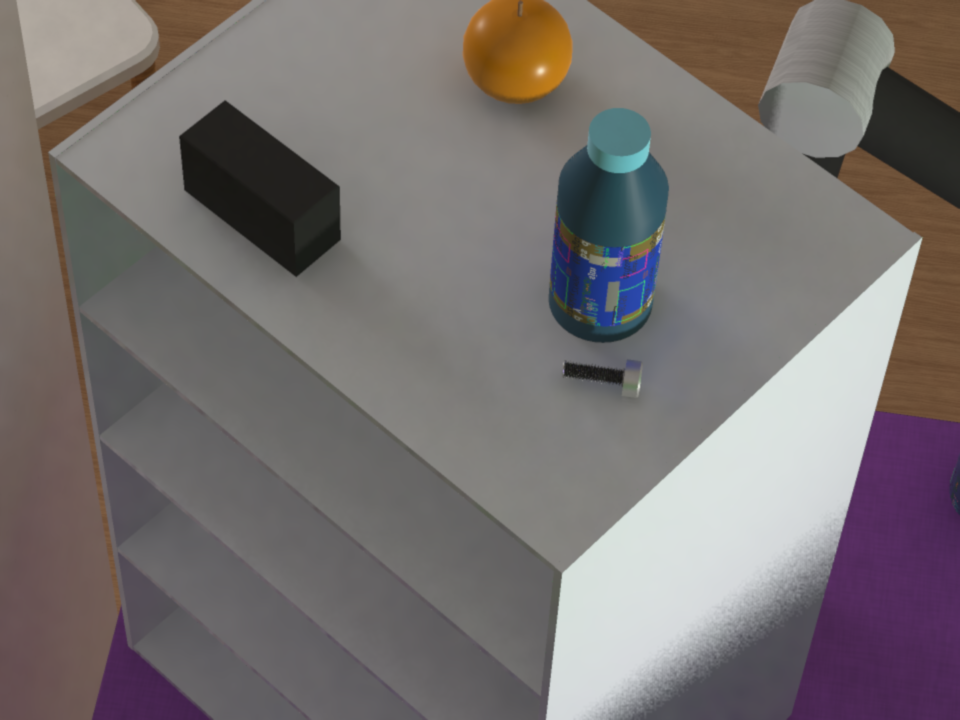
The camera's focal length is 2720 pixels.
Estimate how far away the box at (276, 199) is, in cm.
142.5
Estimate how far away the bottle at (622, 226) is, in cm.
136.0
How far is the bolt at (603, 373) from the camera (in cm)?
139.5
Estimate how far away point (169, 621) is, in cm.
193.9
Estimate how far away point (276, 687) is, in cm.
175.7
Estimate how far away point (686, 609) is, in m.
1.54
